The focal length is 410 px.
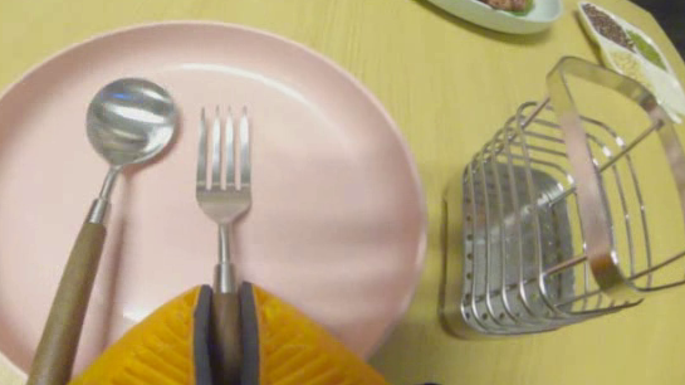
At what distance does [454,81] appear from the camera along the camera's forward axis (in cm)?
27.2

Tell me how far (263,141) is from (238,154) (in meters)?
0.016

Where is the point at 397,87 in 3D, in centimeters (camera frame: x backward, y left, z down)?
(-25.5, -3.7, -7.5)

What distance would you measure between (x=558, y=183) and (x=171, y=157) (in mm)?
217

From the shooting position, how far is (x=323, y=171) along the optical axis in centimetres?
19.9

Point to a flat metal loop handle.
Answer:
[588,201]

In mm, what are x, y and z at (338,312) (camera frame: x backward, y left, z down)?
(-165, -1, 57)

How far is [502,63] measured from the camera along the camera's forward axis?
0.980 feet

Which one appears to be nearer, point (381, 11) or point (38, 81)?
point (38, 81)

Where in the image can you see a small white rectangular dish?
[634, 54]

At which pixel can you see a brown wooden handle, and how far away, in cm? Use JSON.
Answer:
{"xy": [71, 302], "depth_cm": 11.8}

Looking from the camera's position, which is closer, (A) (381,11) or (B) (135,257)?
(B) (135,257)

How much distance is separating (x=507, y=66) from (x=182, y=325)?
303 millimetres

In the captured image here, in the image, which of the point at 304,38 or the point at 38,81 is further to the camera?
the point at 304,38

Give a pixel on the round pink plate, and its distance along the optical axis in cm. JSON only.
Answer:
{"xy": [326, 164], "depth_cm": 20.1}

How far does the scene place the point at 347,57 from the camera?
0.257 meters

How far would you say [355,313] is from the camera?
6.42 inches

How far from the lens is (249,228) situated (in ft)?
0.590

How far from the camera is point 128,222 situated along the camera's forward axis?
0.165 metres

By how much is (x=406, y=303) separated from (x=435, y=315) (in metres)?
0.045

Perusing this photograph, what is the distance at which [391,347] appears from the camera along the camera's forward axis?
0.584 ft
